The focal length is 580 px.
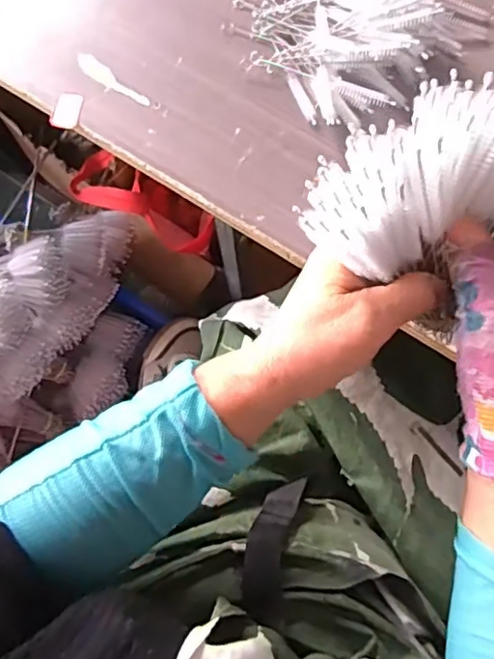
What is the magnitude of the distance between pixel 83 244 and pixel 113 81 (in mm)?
341

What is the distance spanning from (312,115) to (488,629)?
371mm

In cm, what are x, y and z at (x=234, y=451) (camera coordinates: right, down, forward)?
(-0.6, 6.3, 31.5)

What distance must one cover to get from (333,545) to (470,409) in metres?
0.190

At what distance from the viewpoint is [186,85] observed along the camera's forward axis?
48.5 cm

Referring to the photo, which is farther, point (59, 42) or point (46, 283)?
point (46, 283)

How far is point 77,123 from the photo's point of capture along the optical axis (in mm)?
481

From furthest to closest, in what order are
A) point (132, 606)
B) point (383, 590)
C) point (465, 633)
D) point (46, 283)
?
point (46, 283) → point (383, 590) → point (465, 633) → point (132, 606)

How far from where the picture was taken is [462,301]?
0.904 feet

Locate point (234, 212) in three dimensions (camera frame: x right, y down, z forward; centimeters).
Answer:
(-1.0, -9.7, 46.0)

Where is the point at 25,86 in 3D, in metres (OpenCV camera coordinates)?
(-0.197, -0.216, 0.490)

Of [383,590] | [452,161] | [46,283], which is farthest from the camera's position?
[46,283]

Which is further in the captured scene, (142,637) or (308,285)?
(308,285)

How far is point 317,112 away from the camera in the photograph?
464mm

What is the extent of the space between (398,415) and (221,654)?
293 mm

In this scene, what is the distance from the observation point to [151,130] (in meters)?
0.478

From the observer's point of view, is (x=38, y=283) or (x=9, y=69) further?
(x=38, y=283)

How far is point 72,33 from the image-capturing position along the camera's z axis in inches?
19.62

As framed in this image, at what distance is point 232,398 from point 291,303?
0.058m

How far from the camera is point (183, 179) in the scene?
0.469 metres

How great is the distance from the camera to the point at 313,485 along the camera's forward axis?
0.481 metres

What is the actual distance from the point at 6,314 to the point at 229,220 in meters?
0.402

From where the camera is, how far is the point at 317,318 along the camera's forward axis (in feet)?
0.944
